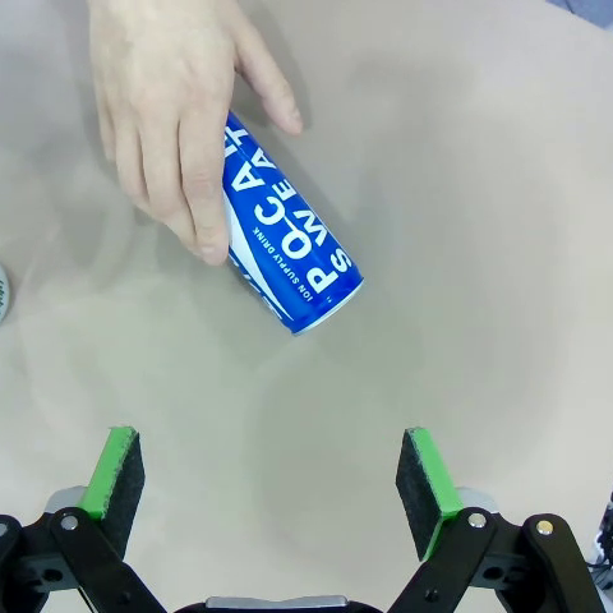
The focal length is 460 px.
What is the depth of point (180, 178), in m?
0.22
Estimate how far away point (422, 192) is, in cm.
27.8
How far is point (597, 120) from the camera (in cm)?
27.8
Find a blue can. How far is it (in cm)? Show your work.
Location: (284, 249)
Edges: (224, 174), (333, 312)
Span in pixels = √((333 − 224)² + (312 − 174)²) = 176 px
Physical span ≈ 8.9 cm
Depth = focal length × physical span ÷ span in pixels = 460 × 8.9 ÷ 176 = 23.3 cm
